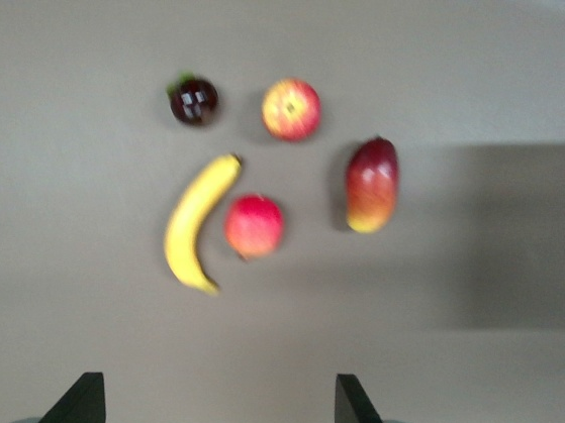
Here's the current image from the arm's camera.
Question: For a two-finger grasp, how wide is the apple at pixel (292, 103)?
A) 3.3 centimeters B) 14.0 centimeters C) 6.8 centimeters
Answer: C)

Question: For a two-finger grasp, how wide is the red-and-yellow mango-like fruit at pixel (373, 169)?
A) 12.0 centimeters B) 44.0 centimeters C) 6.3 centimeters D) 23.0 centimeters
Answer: C)

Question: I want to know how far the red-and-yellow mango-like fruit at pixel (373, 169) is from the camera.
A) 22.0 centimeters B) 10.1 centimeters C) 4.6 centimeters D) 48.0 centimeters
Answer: D)

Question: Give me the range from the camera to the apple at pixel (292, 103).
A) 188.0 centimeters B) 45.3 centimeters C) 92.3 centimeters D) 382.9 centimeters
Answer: B)

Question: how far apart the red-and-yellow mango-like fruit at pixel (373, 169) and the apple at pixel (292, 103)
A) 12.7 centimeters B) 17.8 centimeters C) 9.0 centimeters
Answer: A)

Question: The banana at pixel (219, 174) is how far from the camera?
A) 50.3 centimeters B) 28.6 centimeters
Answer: A)

